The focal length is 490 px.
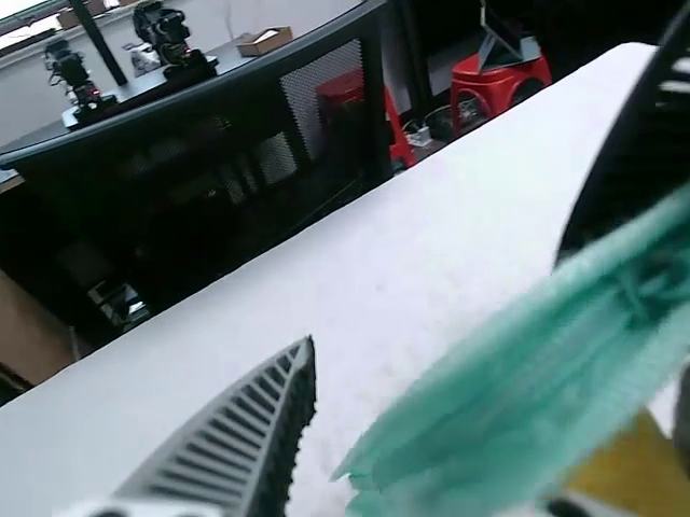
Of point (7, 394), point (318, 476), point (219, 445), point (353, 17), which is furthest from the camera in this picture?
point (7, 394)

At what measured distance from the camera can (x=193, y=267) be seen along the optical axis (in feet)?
2.236

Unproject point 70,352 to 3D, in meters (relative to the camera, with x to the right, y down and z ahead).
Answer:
(-0.709, 0.240, 1.255)

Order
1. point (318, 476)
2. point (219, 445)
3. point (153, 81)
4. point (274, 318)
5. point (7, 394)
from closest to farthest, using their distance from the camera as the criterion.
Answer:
point (219, 445) → point (318, 476) → point (274, 318) → point (7, 394) → point (153, 81)

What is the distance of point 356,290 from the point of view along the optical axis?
0.464m

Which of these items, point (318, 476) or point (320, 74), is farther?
point (320, 74)

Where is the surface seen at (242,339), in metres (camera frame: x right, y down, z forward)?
(-0.099, 0.076, 0.459)

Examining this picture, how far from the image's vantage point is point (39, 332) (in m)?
1.165

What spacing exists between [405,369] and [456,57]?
6.824 feet

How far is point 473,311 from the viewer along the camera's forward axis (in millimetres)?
396

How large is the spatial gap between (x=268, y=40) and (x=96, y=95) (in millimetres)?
738

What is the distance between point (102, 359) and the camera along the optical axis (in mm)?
503

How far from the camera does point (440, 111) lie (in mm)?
2254

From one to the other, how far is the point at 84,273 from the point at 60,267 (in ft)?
0.211

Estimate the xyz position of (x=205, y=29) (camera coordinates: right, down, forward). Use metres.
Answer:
(-0.539, -0.880, 1.869)

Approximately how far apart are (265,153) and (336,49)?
15.1 centimetres

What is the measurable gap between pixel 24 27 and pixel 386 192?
61.41 inches

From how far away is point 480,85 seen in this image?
175.5 centimetres

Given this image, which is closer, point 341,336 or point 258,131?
point 341,336

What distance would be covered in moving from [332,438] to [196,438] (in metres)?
0.260

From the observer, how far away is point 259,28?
1964 millimetres

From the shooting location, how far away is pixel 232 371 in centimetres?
42.9

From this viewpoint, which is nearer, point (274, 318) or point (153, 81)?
point (274, 318)
